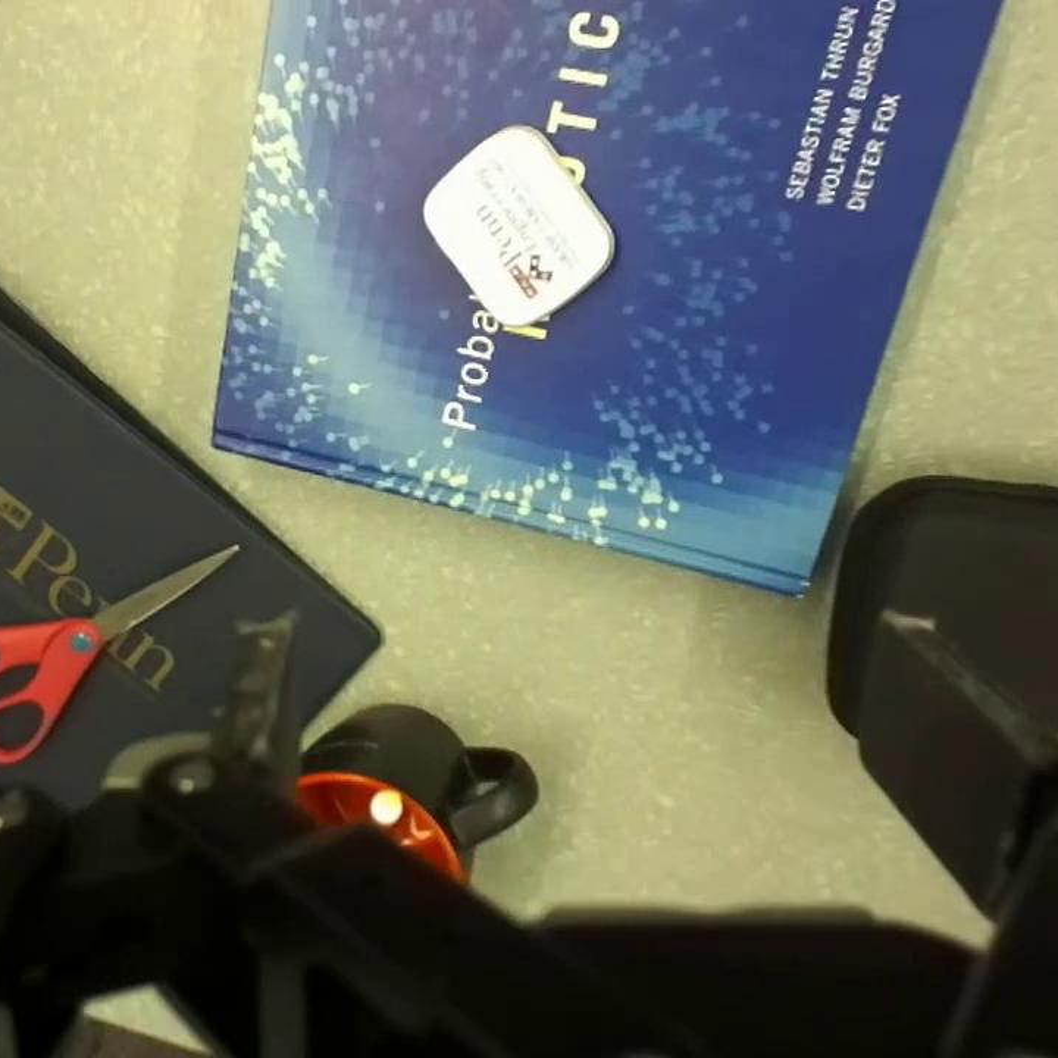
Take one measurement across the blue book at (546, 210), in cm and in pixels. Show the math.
True span ≈ 23.4 cm
Edges: (253, 138), (899, 298)
Span in the image = √((899 - 253)² + (298 - 138)²) = 666 px
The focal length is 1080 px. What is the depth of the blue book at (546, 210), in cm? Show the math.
Distance = focal length × true span / span in the image = 1080 × 23.4 / 666 = 37.9 cm
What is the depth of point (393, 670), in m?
0.483
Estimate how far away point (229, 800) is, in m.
0.112
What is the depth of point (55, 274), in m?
0.471
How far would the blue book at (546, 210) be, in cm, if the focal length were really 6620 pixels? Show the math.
Distance = focal length × true span / span in the image = 6620 × 23.4 / 666 = 232.6 cm
